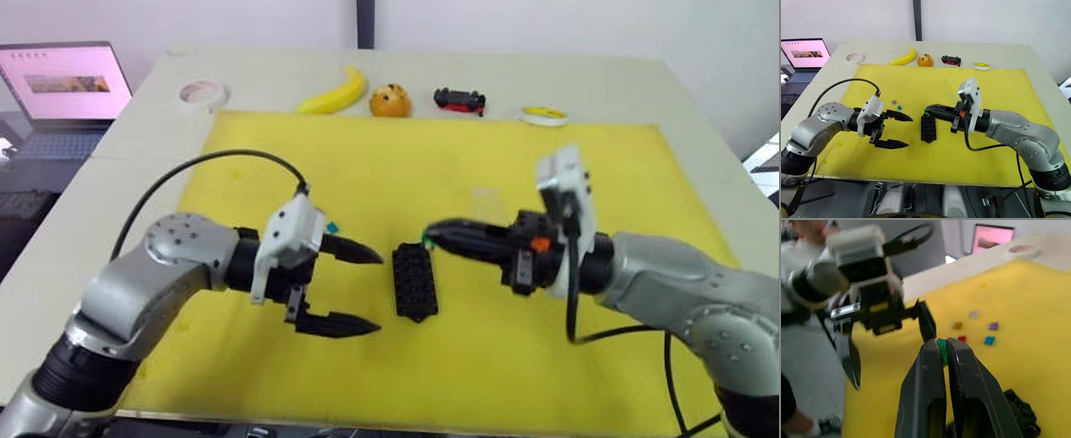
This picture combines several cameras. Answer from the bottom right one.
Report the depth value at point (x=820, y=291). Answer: 27.6 cm.
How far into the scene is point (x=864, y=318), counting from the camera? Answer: 19.7 cm.
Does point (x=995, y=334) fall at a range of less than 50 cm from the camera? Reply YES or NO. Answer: YES.
